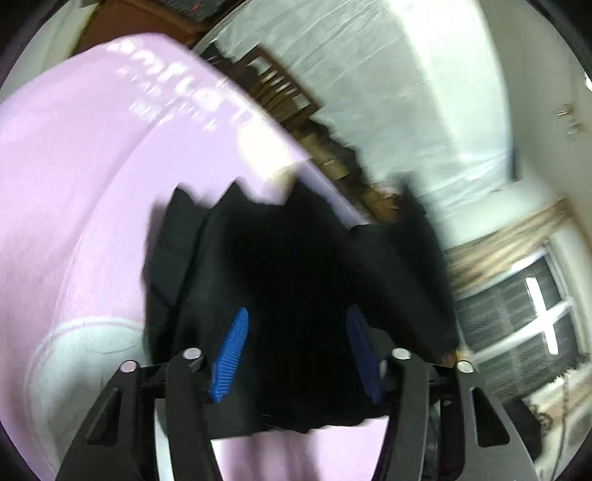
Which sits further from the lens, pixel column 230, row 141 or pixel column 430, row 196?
Pixel column 430, row 196.
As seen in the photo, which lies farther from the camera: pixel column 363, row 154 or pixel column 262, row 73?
Pixel column 363, row 154.
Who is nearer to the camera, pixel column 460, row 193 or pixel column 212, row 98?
Pixel column 212, row 98.
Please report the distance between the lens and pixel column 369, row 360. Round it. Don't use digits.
Eight centimetres.
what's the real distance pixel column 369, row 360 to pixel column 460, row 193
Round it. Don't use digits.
One hundred eighty centimetres.
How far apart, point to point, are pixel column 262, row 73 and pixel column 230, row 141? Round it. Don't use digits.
Fifty-one centimetres.
